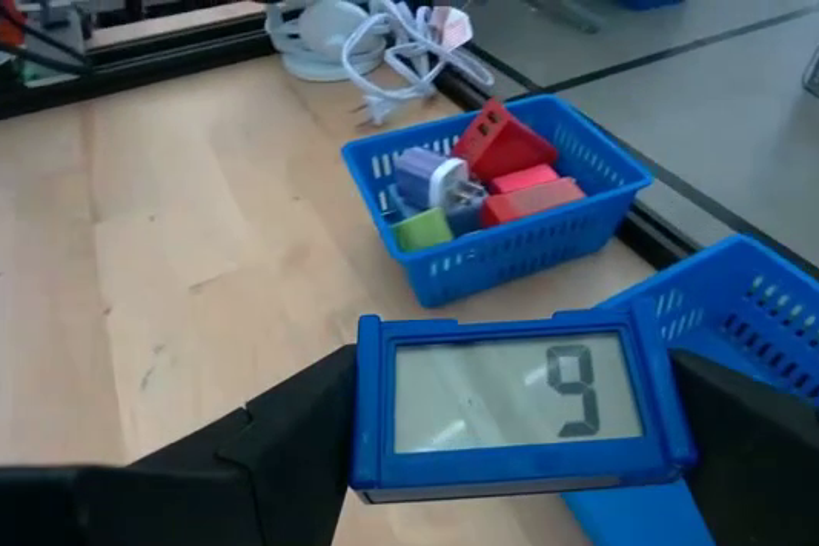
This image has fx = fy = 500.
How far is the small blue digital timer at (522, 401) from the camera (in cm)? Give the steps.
Real span ≈ 5.9 cm
Edge pixels: (357, 409), (676, 395)
Apparent span = √((676 − 357)² + (409 − 395)²) = 319 px
Distance from the camera = focal length × real span ÷ apparent span = 500 × 5.9 ÷ 319 = 9.2 cm
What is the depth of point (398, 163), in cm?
29.1
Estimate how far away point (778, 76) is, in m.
2.27
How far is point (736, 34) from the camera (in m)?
2.60
